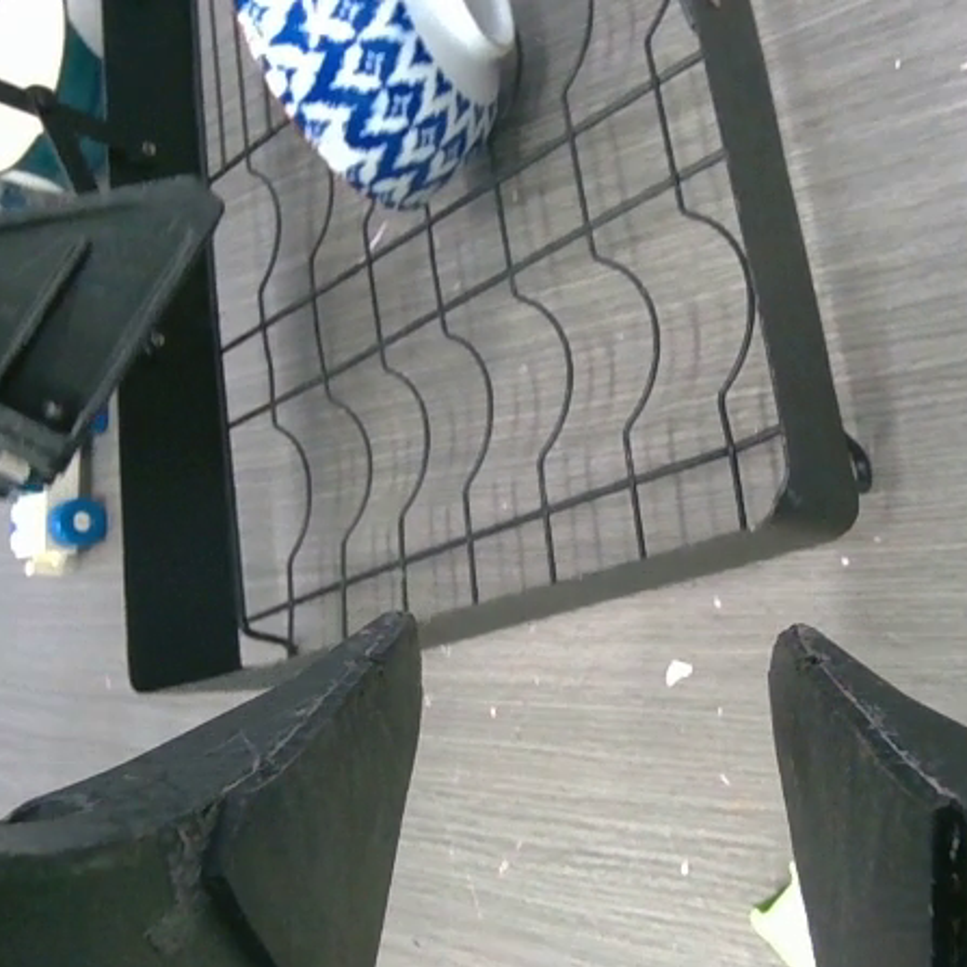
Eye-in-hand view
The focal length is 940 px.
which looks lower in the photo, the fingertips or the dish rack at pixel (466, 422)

the fingertips

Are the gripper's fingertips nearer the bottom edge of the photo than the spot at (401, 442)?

yes

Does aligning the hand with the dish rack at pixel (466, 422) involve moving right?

no

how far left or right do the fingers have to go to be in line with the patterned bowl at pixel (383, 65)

left: 6.7 centimetres

